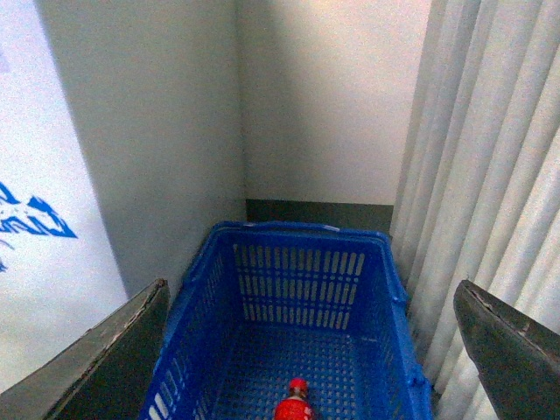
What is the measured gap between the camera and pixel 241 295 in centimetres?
73.5

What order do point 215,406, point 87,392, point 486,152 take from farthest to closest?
1. point 215,406
2. point 486,152
3. point 87,392

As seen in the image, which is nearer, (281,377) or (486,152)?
(486,152)

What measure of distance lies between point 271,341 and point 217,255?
256 mm

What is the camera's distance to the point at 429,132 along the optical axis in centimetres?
59.1

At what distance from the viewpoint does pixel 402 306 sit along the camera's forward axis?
0.47m

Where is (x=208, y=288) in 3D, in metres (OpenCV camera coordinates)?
(-0.117, 0.121, 0.566)

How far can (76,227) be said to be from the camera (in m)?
0.32

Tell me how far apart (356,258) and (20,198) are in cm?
50.9

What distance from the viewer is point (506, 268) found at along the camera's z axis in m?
0.36

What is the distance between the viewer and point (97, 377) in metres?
0.07

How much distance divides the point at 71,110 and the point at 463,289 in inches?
11.28

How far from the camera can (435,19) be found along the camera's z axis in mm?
550

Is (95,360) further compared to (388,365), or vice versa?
(388,365)

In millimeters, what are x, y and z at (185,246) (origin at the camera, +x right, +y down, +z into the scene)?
(-144, 49, 532)

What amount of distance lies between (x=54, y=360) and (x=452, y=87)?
0.58 metres

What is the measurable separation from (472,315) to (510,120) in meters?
0.36

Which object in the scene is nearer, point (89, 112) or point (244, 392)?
point (89, 112)

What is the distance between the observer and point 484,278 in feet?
1.42

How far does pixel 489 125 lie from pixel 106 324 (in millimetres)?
458

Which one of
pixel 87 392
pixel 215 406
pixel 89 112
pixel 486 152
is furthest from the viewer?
pixel 215 406

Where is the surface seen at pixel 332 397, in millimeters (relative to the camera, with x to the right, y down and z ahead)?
(97, 340, 640)

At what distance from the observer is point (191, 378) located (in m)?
0.52
